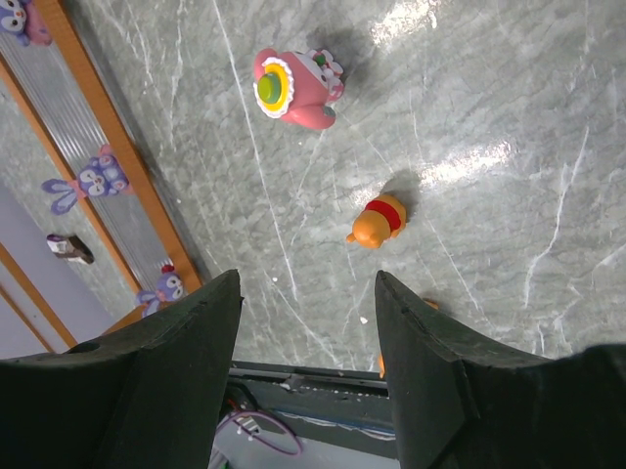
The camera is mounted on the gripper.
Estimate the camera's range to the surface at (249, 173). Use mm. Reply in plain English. It's 351 millimetres away.
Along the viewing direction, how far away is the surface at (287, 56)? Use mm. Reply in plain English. 217 millimetres.
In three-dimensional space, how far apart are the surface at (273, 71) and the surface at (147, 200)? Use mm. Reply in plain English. It comes to 272 millimetres.
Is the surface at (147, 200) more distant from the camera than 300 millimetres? Yep.
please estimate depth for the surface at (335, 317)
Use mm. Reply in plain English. Looks like 399 millimetres.
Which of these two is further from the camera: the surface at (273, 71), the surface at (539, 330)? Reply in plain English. Farther: the surface at (539, 330)
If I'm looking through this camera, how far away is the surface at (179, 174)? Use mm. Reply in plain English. The surface at (179, 174) sits about 409 millimetres away.
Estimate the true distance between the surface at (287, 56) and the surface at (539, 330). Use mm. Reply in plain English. It's about 255 millimetres.
